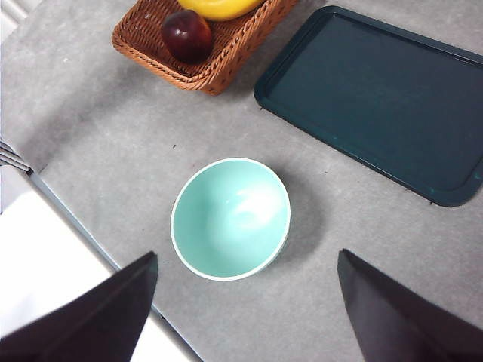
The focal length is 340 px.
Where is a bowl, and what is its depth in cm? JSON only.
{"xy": [230, 219], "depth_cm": 37.6}
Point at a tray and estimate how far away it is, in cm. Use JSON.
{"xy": [377, 97], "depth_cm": 37.8}
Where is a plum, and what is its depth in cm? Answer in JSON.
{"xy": [186, 35], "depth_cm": 42.9}
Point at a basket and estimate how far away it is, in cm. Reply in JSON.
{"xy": [215, 64], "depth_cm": 39.0}
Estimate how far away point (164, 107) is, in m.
0.473
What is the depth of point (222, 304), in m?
0.350
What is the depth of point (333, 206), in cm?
35.1
